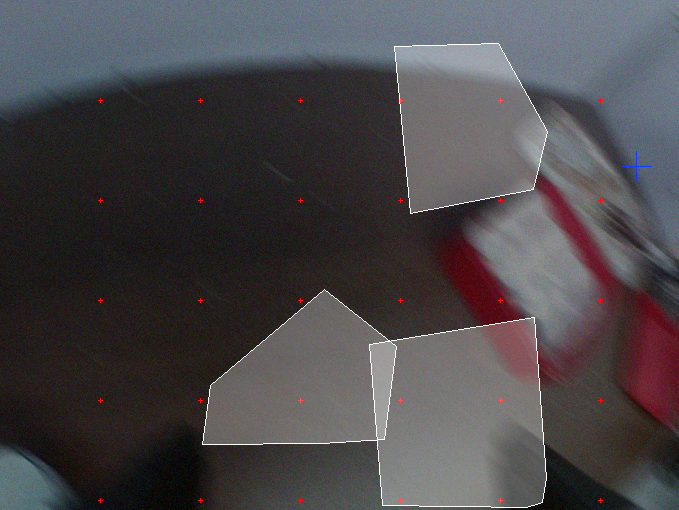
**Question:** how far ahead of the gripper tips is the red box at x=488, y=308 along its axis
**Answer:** approximately 23.0 cm

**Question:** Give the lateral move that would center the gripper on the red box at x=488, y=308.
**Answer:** right: 13.7 cm

